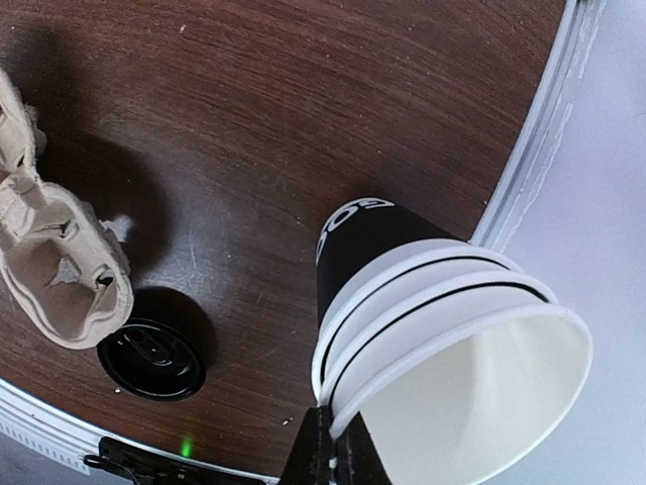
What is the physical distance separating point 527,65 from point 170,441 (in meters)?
0.476

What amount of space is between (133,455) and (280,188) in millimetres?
341

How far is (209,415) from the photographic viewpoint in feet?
0.922

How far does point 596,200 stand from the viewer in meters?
0.210

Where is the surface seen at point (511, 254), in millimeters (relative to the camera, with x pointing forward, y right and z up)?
(285, 169, -13)

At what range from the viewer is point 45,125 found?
7.04 inches

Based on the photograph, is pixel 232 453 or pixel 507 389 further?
pixel 232 453

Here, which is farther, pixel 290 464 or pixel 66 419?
pixel 66 419

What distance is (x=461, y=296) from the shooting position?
0.078 metres

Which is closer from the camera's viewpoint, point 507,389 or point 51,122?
point 507,389

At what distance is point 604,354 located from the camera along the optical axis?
0.546ft

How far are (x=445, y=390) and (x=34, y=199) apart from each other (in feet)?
0.826

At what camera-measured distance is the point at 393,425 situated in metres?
0.115

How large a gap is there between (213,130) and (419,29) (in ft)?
0.499

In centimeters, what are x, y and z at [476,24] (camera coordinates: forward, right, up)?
(19.7, 10.7, 15.5)

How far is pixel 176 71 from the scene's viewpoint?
0.607 feet

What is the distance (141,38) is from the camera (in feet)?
0.568
